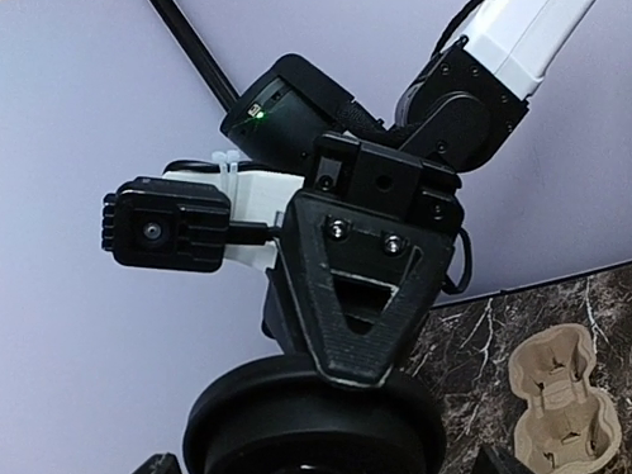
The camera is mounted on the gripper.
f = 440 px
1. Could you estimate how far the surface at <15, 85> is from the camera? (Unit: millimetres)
570 mm from the camera.
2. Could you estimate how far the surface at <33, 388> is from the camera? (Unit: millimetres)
497 mm from the camera.
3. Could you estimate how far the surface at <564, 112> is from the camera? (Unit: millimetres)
536 mm from the camera.
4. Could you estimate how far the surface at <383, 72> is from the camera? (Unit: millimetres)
670 mm from the camera.
